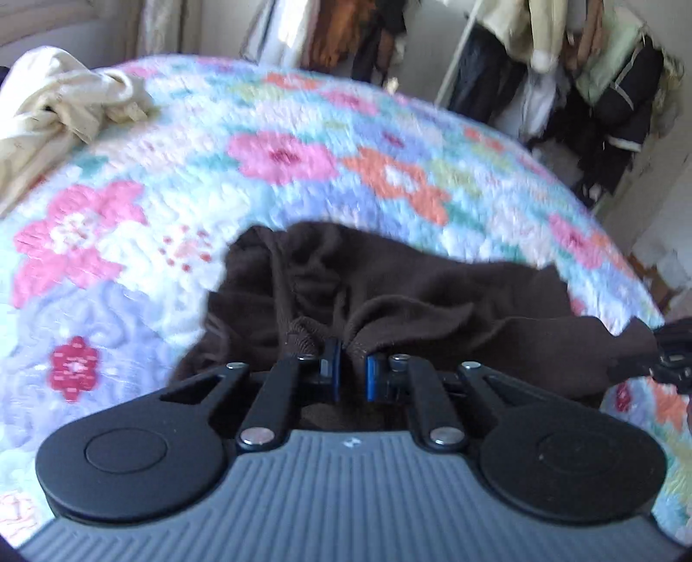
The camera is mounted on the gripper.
Q: From the camera, how far is the surface at (144, 35) (cm)? Answer in a sentence.
A: The depth of the surface at (144, 35) is 82.6 centimetres.
Q: From where the camera sits, does the surface at (312, 66) lie nearer than the surface at (152, 231)? (Y/N)
A: N.
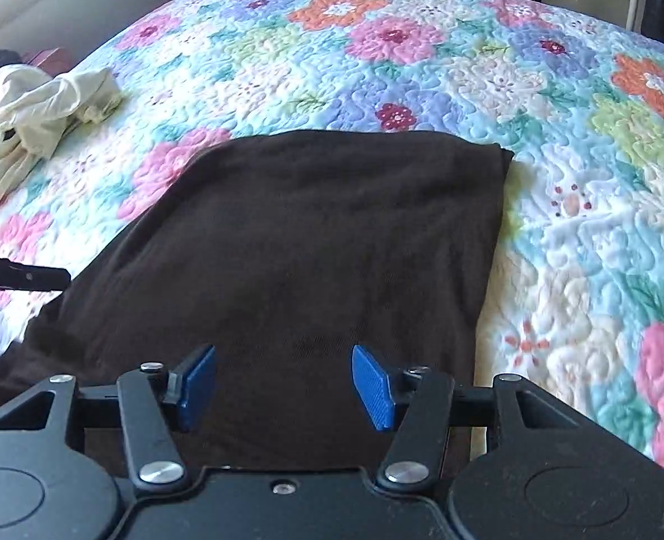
Q: From the camera, how far is the surface at (587, 273) (cm)? Answer in a sentence.
A: The depth of the surface at (587, 273) is 31.9 centimetres.
Q: From where the camera sits, does the surface at (91, 46) lie nearer than the surface at (412, 103)? (Y/N)
A: N.
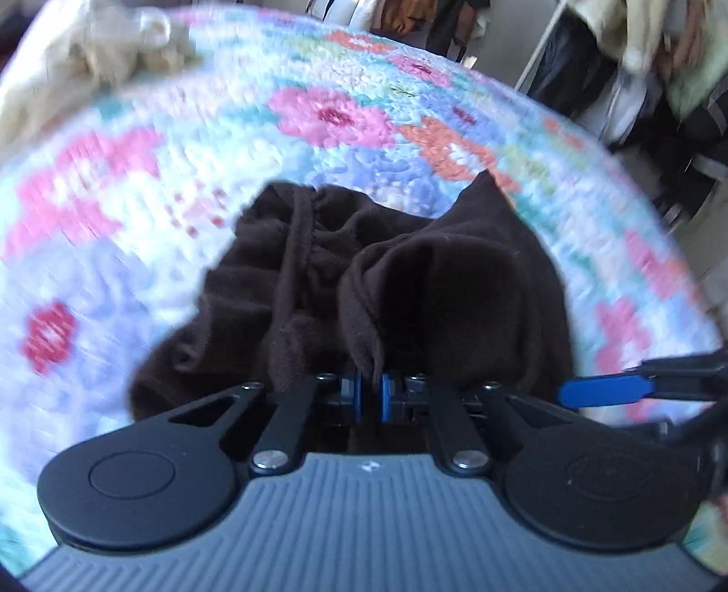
Q: From the camera, how far is the surface at (108, 191) (cm)? Answer in a sentence.
A: The depth of the surface at (108, 191) is 20.9 centimetres.
Q: From where the camera sits, does the surface at (478, 305) lie nearer than the surface at (385, 104)? (Y/N)
A: Y.
